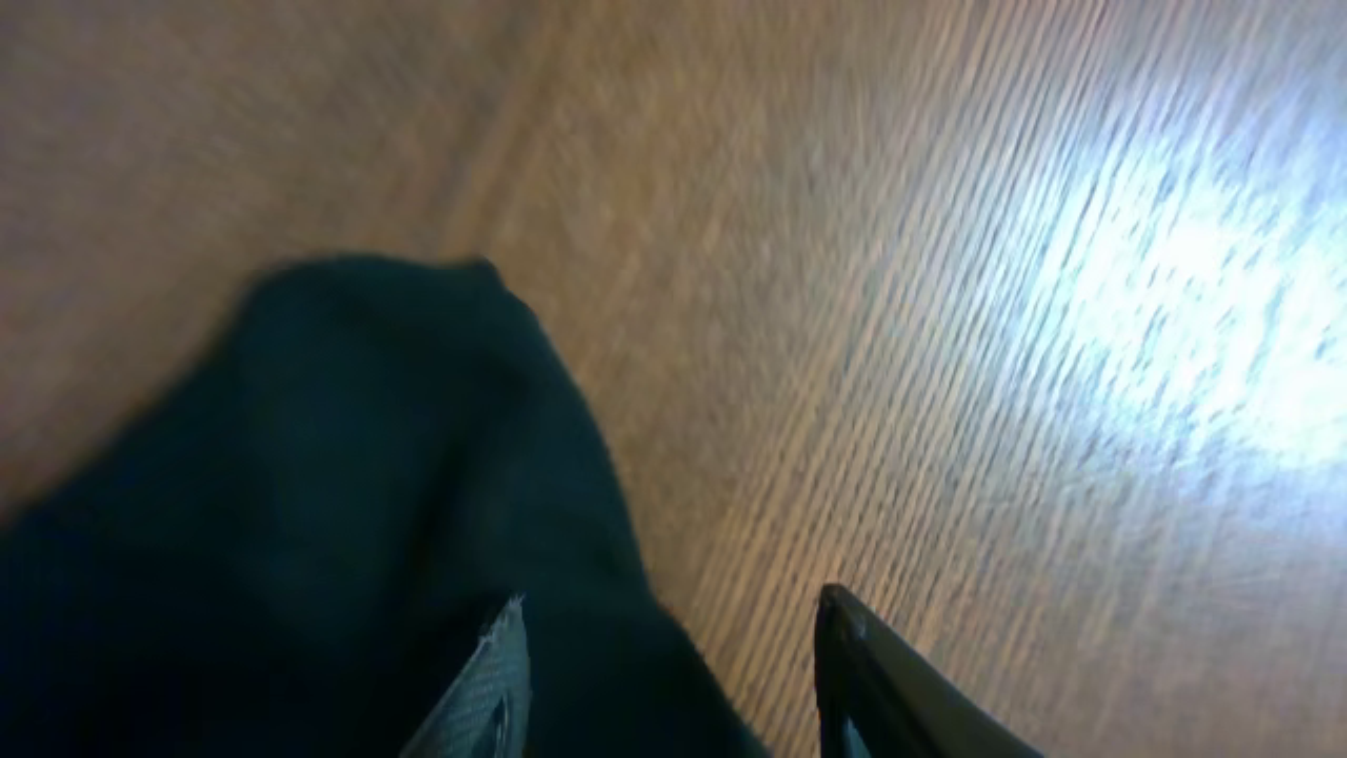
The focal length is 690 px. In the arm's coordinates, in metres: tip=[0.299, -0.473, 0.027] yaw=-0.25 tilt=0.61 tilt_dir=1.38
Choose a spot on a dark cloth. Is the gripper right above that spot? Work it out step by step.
Dark cloth: at (358, 487)
Spot straight below the gripper: (676, 588)
Error right in the image ≈ -0.061 m
Error up in the image ≈ 0.018 m
Image right, in the arm's axes = (cos(yaw), sin(yaw)) = (cos(-0.25), sin(-0.25)) = (0.969, -0.247)
Image up, in the arm's axes = (-sin(yaw), cos(yaw)) = (0.247, 0.969)
Move = error right × image right + error up × image up = -0.061 × (0.969, -0.247) + 0.018 × (0.247, 0.969) = (-0.055, 0.033) m
Target = tip + move = (0.299, -0.473) + (-0.055, 0.033) = (0.244, -0.440) m
Length of the move = √((-0.055)² + 0.033²) = 0.064 m
Lined up (within 0.02 m)? 0.064 ≥ 0.02, so no
